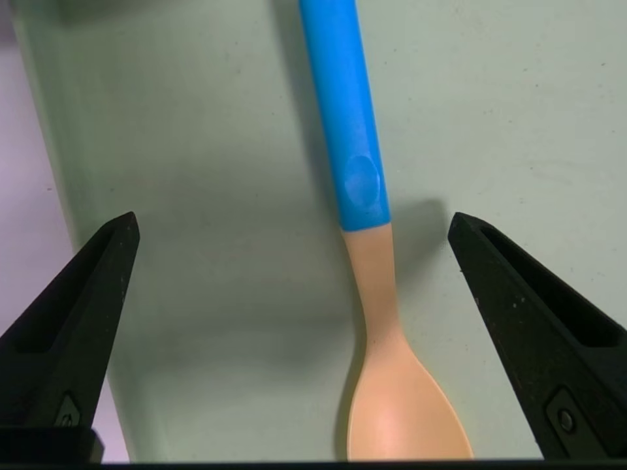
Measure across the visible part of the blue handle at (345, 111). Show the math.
Physical size ≈ 1.4 cm
Endpoints: (321, 116), (372, 107)
Apparent size = √((372 − 321)² + (116 − 107)²) = 52 px
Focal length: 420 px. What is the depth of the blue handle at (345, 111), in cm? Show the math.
Distance = focal length × physical size / apparent size = 420 × 1.4 / 52 = 11.3 cm
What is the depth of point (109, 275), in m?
0.10
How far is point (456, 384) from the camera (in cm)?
14.5
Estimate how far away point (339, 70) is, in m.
0.11
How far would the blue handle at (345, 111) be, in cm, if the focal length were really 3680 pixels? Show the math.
Distance = focal length × physical size / apparent size = 3680 × 1.4 / 52 = 99.1 cm
